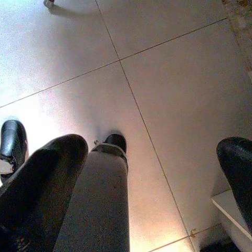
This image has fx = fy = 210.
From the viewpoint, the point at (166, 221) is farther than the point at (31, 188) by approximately 56.7cm.
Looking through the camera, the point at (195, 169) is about 61.2cm away.
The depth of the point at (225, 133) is 60.5cm.
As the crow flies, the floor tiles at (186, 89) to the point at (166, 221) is 39.4cm.
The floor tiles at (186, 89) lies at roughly 59.8cm from the camera.
